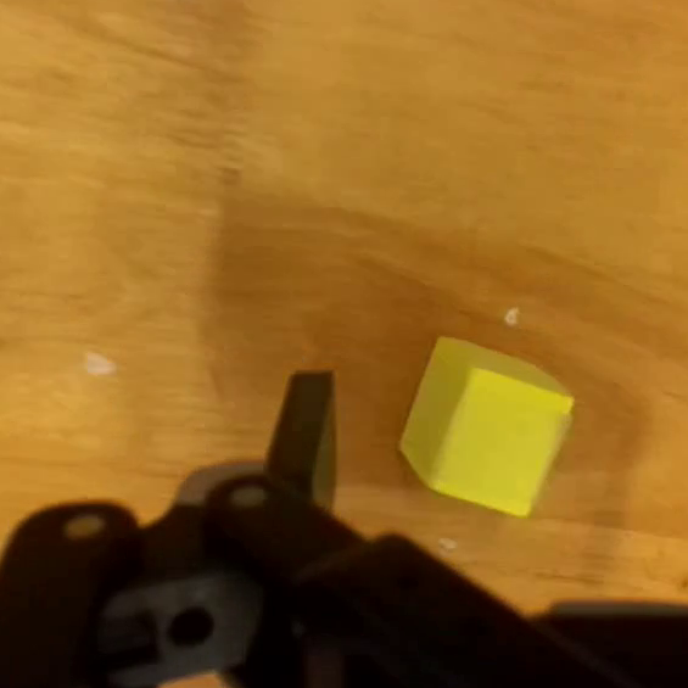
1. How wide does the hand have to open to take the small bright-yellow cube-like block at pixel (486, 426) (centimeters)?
4.1
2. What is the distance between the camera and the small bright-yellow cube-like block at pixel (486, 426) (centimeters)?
22.2
